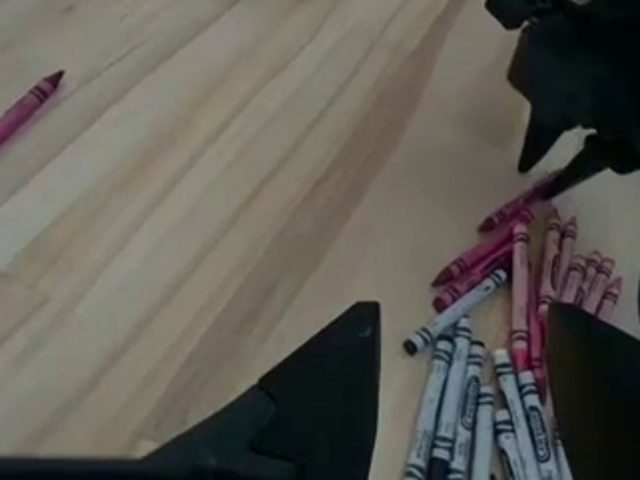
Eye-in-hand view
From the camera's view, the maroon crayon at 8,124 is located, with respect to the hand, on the left.
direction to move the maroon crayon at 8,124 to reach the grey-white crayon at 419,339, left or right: right
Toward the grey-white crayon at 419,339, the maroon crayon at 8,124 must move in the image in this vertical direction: down.
